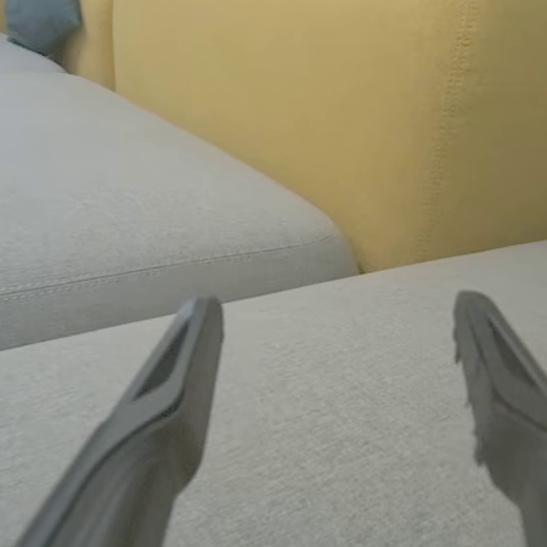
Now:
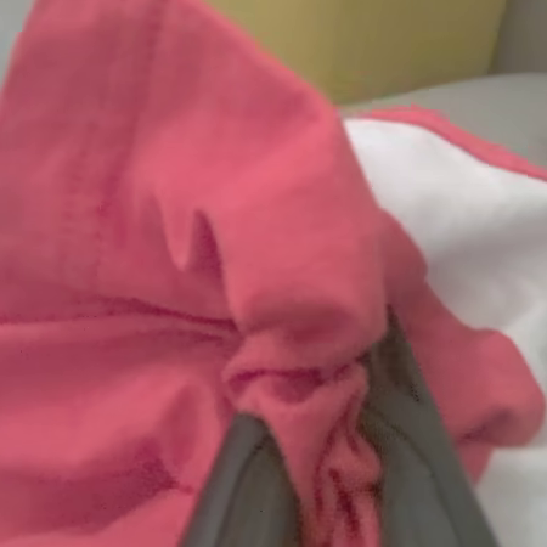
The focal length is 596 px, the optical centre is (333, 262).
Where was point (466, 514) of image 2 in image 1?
on the gripper
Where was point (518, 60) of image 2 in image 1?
out of view
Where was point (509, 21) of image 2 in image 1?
out of view
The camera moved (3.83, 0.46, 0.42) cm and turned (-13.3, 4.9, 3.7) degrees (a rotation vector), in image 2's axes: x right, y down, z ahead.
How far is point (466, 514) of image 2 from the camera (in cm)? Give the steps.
Same point in image 1: it moves with the camera, so can't triangulate
Depth by eye ~ 6.5 cm
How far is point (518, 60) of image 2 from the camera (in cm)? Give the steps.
Same point in image 1: out of view, so can't triangulate
Depth by eye ~ 79.6 cm
